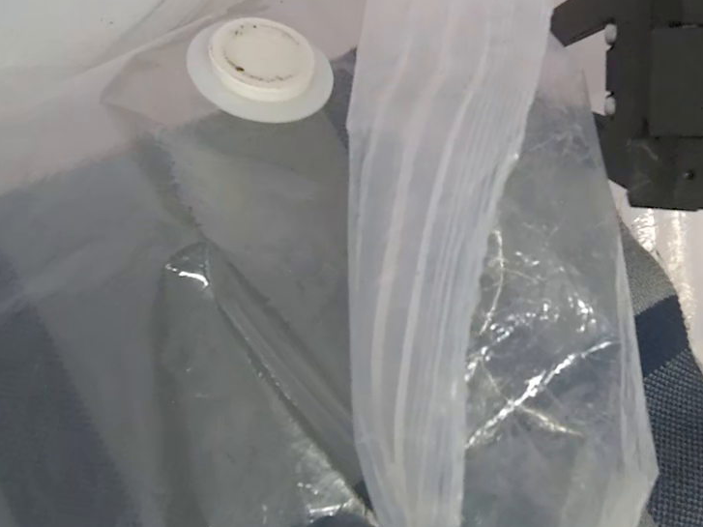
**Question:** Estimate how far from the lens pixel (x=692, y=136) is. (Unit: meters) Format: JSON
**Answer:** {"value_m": 0.173}

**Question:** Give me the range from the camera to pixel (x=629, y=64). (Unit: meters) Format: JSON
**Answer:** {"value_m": 0.189}

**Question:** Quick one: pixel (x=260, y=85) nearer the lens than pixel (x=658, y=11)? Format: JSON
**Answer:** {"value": false}

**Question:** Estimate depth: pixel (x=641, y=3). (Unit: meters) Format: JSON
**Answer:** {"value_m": 0.183}

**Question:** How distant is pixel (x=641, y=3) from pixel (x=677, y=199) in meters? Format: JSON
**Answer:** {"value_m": 0.056}

